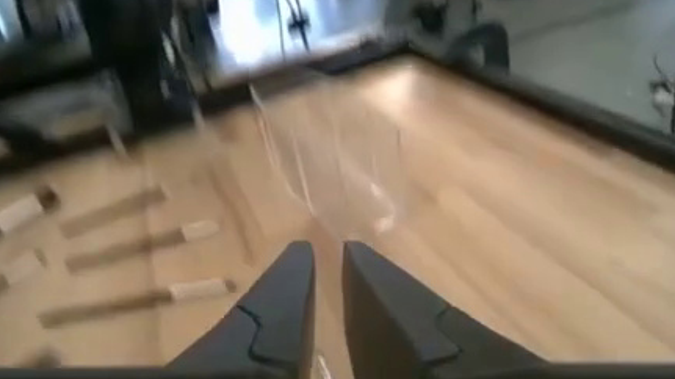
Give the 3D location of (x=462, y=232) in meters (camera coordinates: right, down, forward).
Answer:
(0.088, 0.031, 0.375)

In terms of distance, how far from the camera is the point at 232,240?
0.407 m

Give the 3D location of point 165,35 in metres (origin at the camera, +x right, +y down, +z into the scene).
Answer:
(-0.213, -0.191, 0.602)

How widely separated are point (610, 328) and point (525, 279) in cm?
5.2

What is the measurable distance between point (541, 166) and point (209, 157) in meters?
0.326

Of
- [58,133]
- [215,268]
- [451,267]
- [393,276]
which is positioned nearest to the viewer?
[393,276]

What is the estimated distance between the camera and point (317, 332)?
12.33 inches

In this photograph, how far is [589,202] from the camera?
0.382 m

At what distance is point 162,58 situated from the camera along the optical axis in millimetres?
613

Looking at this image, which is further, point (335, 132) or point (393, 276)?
point (335, 132)

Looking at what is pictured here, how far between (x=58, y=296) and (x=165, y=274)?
8.8 centimetres

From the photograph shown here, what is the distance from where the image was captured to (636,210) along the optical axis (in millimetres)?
368

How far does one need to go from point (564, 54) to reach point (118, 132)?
2669mm

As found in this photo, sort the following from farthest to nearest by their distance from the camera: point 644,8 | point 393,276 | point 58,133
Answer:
1. point 644,8
2. point 58,133
3. point 393,276

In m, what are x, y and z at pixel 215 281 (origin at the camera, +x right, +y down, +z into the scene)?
(-0.091, 0.067, 0.368)

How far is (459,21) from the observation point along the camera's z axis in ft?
9.112

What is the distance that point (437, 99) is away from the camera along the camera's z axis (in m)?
0.577

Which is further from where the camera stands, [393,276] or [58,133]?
[58,133]

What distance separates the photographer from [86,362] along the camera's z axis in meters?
0.316

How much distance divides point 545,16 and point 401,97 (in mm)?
3153

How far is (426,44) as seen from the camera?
684 millimetres

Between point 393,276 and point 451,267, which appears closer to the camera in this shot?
point 393,276

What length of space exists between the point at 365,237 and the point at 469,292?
0.296ft
